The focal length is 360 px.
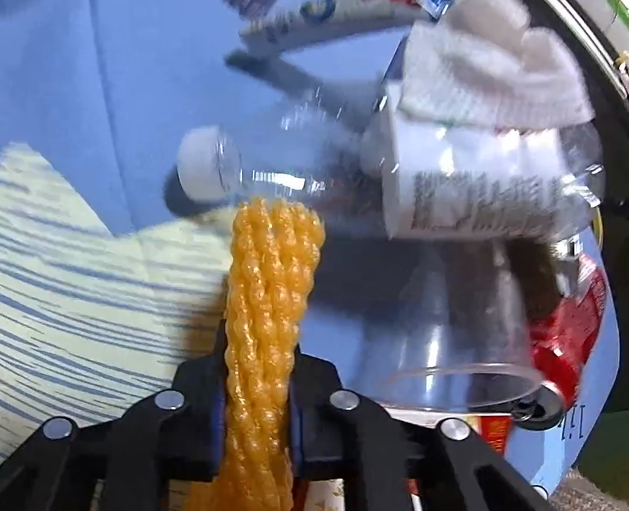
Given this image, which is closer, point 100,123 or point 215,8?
point 100,123

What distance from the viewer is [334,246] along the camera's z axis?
0.168 metres

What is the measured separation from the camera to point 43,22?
13.4 centimetres

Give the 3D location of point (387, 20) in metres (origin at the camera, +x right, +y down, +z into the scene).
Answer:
(0.042, -0.118, 0.154)

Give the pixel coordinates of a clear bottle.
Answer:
(375, 169)

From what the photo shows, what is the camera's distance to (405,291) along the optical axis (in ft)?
0.573

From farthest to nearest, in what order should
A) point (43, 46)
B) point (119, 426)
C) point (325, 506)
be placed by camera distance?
point (43, 46) > point (325, 506) > point (119, 426)

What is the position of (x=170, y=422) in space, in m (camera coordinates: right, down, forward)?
(-0.030, 0.037, 0.069)

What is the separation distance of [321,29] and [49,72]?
0.484 ft

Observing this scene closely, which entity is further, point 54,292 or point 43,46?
point 43,46

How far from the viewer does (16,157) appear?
11.5 centimetres

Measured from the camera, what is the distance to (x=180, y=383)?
0.083 meters

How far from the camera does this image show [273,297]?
9.8 centimetres

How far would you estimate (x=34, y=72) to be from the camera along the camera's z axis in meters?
0.127

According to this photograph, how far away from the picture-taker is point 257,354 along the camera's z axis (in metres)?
0.090

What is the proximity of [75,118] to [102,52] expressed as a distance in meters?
0.048

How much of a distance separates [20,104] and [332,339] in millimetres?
187

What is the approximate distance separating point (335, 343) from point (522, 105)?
11.9cm

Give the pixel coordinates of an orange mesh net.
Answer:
(266, 329)
